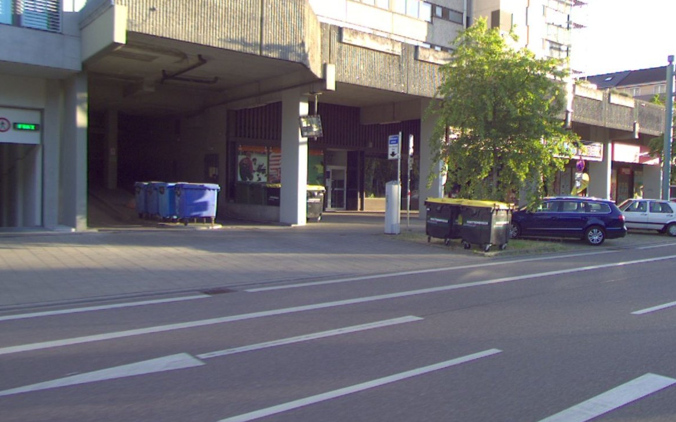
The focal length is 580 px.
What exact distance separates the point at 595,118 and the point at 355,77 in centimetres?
1588

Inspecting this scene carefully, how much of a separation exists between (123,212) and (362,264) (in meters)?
13.0

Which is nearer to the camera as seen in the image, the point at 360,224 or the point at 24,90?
the point at 24,90

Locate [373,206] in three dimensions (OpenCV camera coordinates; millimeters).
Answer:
(1851, -236, 29655)

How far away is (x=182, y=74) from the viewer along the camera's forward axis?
21.4 m

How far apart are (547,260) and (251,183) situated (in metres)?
13.4

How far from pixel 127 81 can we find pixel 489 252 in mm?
16270

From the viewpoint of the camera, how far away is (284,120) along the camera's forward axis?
68.6 ft

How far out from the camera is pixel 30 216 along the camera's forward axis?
1959cm

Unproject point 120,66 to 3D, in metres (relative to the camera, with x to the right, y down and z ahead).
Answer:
(-7.61, -4.88, 20.29)

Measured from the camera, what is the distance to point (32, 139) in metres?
17.2

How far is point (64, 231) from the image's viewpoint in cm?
1559

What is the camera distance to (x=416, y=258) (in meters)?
13.7

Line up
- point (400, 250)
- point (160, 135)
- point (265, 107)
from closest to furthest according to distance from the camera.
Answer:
1. point (400, 250)
2. point (265, 107)
3. point (160, 135)

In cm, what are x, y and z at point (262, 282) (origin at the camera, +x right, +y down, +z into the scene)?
(-136, 124, 1051)

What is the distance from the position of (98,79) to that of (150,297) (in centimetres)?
1676

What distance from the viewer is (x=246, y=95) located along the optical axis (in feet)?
75.2

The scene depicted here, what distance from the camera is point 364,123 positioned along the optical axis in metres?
29.0

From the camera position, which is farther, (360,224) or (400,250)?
(360,224)

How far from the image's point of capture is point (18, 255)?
11.9 m

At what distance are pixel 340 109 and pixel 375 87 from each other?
16.4 feet

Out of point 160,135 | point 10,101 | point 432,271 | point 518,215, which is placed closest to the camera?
point 432,271

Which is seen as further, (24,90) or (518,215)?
(518,215)
